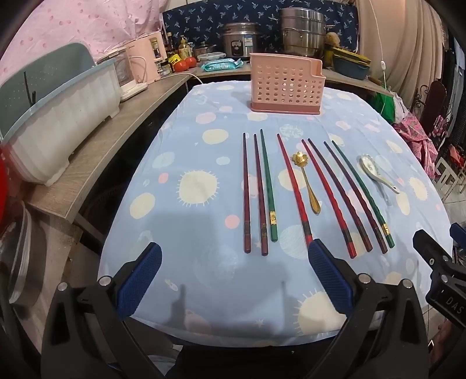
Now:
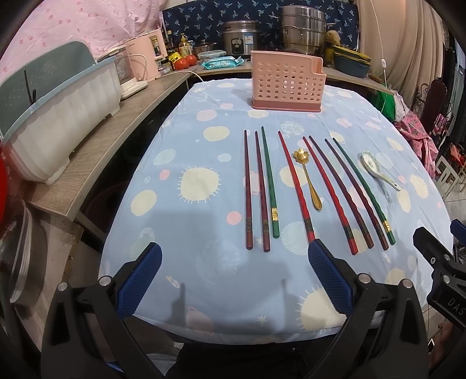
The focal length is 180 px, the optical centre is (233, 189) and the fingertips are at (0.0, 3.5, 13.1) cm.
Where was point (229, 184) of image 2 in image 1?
[227, 188]
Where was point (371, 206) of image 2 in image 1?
[370, 209]
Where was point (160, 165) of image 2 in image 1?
[159, 168]
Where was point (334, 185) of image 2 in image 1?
[333, 188]
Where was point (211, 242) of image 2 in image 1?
[209, 246]
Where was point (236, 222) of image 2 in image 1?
[234, 225]
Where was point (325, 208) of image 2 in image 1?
[324, 212]
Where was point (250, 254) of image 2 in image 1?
[248, 257]
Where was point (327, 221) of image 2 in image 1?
[326, 224]
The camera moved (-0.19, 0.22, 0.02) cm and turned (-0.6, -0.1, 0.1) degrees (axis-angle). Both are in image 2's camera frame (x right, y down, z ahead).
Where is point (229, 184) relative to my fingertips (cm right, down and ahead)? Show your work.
Match in image 1: (227, 188)
Lens distortion: small
Corrected for the turn = (227, 188) rotated by (0.6, 0.1, -0.1) degrees = (227, 186)
Disparity in x = 227 - 229 = -2 px, too small to triangulate
Depth by eye ≈ 26.3 cm
Right of the camera = (x - centre x) · depth / focal length = (229 - 233) · 26.3 / 180 = -0.6 cm
Down from the camera = (y - centre y) · depth / focal length = (184 - 189) · 26.3 / 180 = -0.7 cm
From the fingertips = (right, down, depth) - fingertips = (-0.6, -0.7, 26.3) - (0.0, 3.5, 13.1) = (-0.6, -4.2, 13.2) cm
Between the fingers? no
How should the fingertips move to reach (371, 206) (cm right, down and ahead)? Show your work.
Match in image 1: (370, 209)
Lens distortion: too large to triangulate
Depth by eye ≈ 21.7 cm
Right of the camera ≈ 21.5 cm
Down from the camera ≈ 2.7 cm
From the fingertips = (right, down, depth) - fingertips = (21.5, 2.7, 21.7) - (0.0, 3.5, 13.1) = (21.5, -0.8, 8.6) cm
Between the fingers? no
